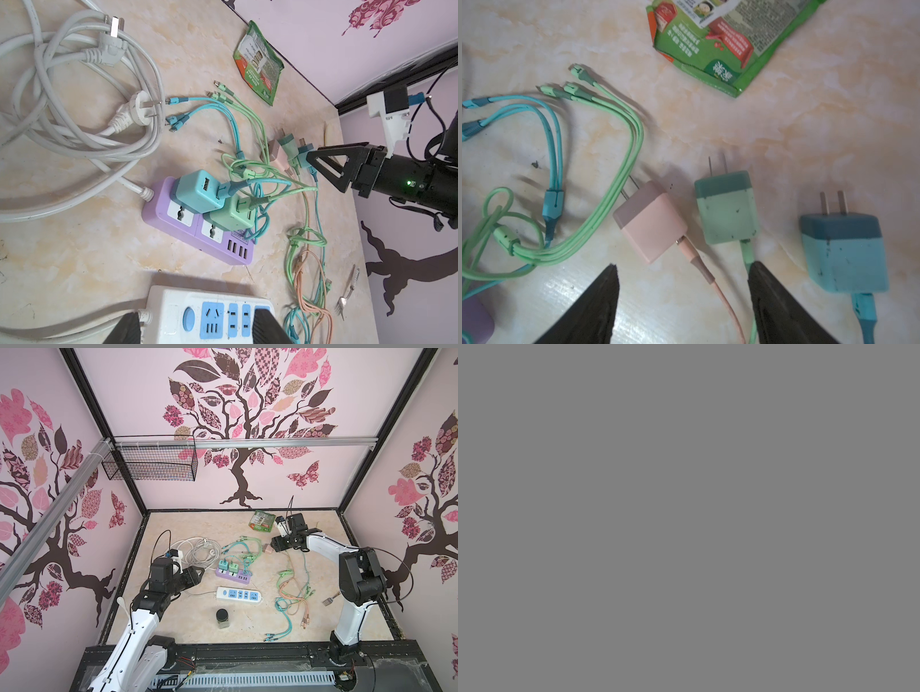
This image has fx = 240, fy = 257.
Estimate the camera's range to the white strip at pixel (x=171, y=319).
around 0.228 metres

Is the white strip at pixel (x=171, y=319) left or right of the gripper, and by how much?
left by 0.021 metres

